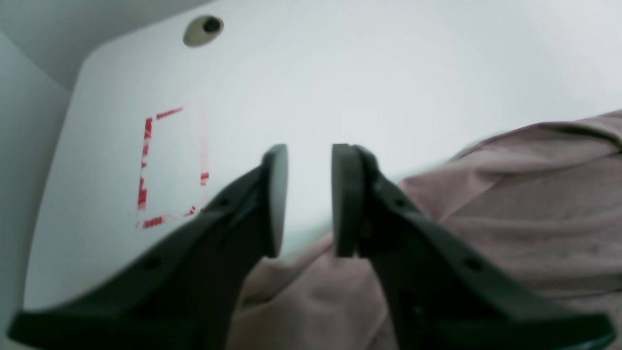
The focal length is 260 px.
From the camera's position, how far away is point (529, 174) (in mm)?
197

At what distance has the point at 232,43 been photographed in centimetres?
37.1

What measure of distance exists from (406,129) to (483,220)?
0.320 ft

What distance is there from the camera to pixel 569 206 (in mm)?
181

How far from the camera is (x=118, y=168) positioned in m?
0.318

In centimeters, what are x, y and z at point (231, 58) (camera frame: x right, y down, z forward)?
(-11.5, -16.2, 35.7)

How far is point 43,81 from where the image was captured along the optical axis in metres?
0.540

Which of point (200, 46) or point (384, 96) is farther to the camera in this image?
point (200, 46)

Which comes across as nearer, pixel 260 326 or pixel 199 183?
pixel 260 326

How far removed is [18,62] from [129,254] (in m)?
0.545

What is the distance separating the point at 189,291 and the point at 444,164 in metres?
0.208

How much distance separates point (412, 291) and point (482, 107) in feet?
0.717

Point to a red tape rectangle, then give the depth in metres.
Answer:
(170,169), 0.295 metres

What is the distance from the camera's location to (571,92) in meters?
0.215

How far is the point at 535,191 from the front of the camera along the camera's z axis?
0.625ft

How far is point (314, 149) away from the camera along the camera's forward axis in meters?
0.256

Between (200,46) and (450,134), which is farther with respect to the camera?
(200,46)

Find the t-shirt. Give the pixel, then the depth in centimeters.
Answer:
[510,208], 19.0 centimeters

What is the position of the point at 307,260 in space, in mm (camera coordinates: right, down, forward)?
(-7, 64, 206)
